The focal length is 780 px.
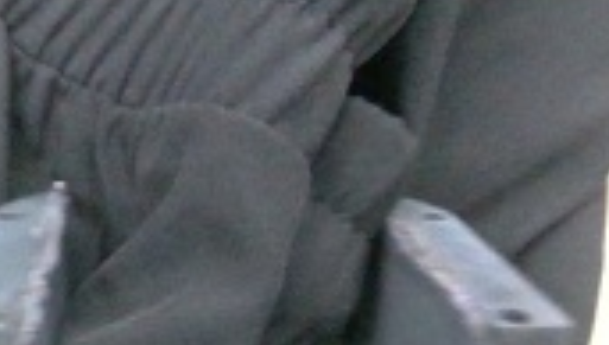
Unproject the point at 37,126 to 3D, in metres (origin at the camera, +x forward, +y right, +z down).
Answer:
(0.113, -0.041, -0.007)

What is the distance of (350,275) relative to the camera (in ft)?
0.322

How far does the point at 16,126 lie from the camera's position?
0.116 m

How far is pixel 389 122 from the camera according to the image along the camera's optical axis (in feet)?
0.352

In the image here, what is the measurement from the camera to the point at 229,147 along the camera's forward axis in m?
0.096

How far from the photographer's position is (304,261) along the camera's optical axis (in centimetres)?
9.8

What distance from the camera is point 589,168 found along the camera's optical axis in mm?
124

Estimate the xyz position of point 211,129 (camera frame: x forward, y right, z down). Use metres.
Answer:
(0.096, -0.012, -0.005)

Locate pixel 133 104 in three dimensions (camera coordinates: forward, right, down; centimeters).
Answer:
(10.9, -2.4, -1.0)

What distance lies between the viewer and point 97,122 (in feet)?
0.359

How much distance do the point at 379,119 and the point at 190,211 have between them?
2.9 centimetres

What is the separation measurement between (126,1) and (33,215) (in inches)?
1.55

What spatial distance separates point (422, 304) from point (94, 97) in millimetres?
55

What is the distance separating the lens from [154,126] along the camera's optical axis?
4.02 inches

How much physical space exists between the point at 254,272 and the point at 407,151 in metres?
0.028

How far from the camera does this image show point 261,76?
101 millimetres

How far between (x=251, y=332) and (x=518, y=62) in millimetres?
61
